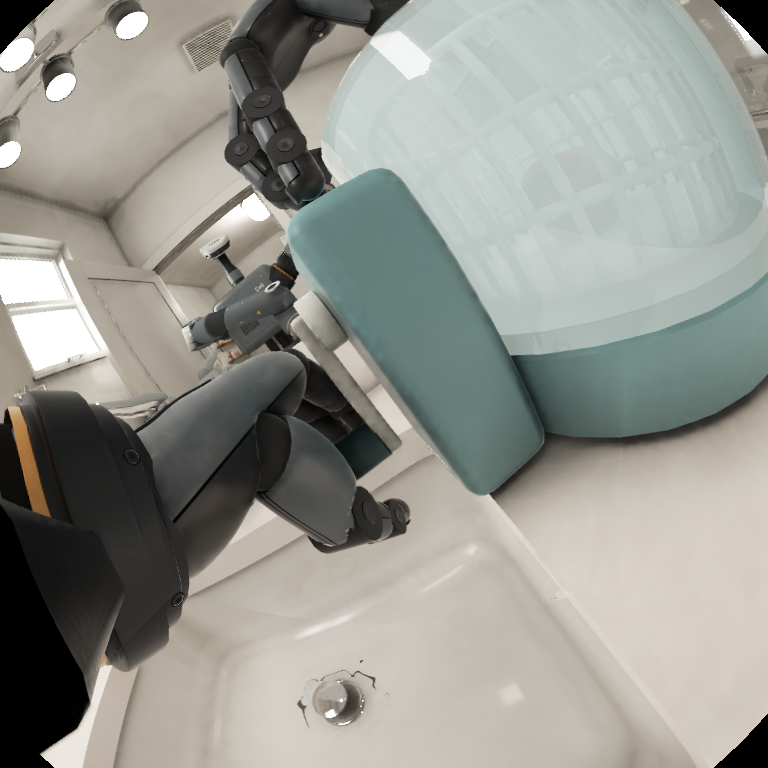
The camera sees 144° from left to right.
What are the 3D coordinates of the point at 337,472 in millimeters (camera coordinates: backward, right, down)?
(-92, -15, 28)

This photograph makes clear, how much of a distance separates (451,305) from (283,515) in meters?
0.092

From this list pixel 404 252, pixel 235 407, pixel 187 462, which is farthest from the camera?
pixel 404 252

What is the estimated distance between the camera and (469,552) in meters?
0.265

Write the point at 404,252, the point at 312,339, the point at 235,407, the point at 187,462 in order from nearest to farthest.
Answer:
the point at 187,462
the point at 235,407
the point at 404,252
the point at 312,339

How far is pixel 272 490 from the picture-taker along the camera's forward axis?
3.15 inches

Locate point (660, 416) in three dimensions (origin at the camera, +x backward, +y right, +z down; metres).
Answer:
(-0.085, 0.109, 0.013)

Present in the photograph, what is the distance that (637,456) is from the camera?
9.6cm

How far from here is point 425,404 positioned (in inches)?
4.46

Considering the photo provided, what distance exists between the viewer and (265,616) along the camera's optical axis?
0.280m

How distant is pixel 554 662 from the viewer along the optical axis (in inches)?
5.10

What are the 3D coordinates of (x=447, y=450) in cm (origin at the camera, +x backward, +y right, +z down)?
(-12.3, 2.6, 2.8)

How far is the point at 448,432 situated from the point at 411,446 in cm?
13.6

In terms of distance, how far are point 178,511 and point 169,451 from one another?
1.3cm

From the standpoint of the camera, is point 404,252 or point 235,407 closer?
point 235,407

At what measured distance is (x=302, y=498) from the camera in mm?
84

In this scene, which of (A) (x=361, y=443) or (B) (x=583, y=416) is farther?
(A) (x=361, y=443)

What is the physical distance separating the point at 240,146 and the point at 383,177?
74 mm

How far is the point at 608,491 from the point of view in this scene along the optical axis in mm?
95

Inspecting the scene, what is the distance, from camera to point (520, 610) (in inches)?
7.32

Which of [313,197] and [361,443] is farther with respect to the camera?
[361,443]

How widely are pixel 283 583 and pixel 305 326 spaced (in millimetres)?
296

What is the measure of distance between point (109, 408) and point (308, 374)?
8.45 inches
